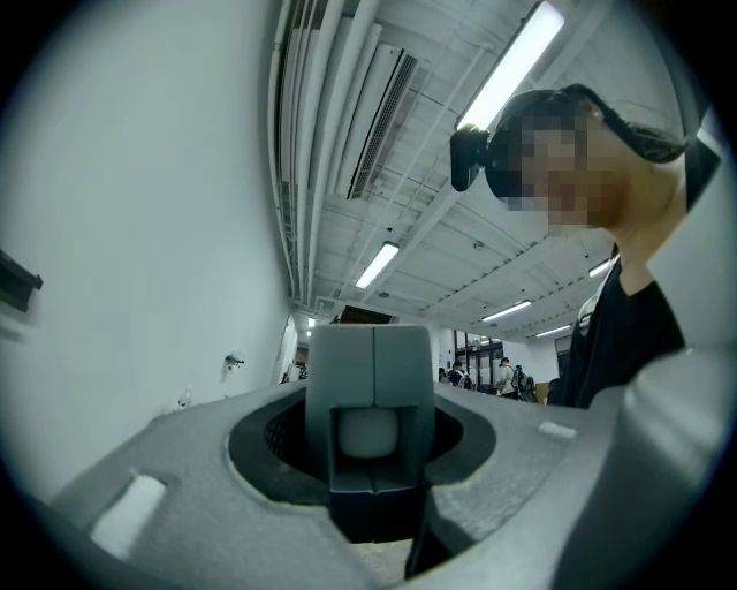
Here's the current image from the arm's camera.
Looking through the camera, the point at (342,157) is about 1.230 metres away.
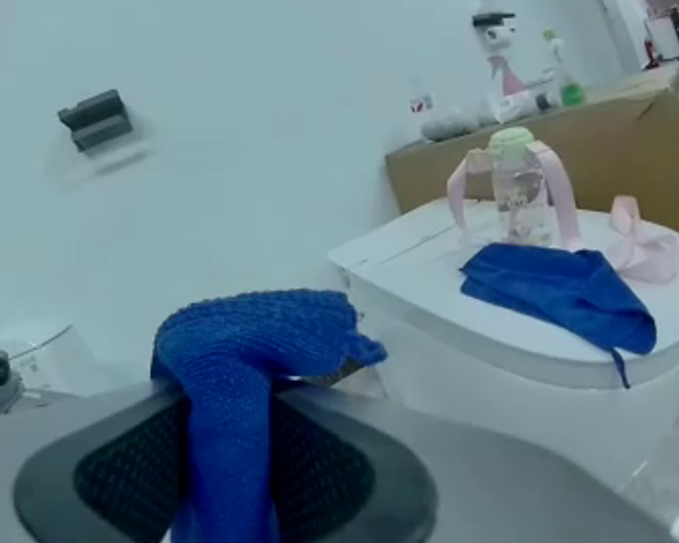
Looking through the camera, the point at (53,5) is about 0.444 metres away.
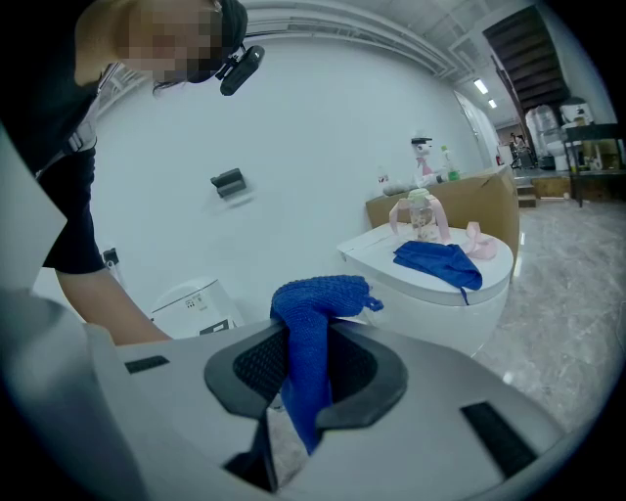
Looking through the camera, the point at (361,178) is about 1.012 metres away.
